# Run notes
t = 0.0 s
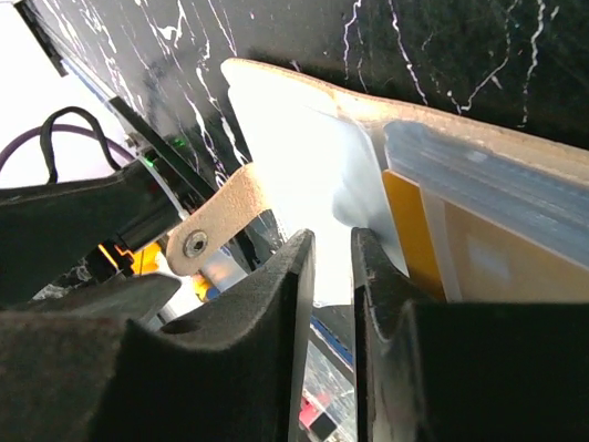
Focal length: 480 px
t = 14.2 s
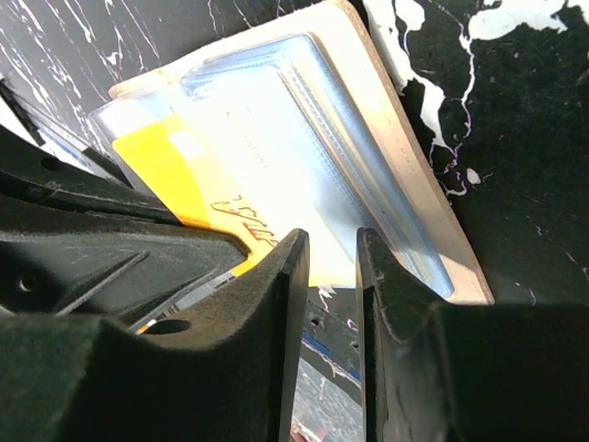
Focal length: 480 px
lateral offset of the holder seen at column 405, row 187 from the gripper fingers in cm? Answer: 2.2 centimetres right
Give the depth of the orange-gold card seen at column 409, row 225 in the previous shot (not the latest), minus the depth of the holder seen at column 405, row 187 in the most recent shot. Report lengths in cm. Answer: -2.7 centimetres
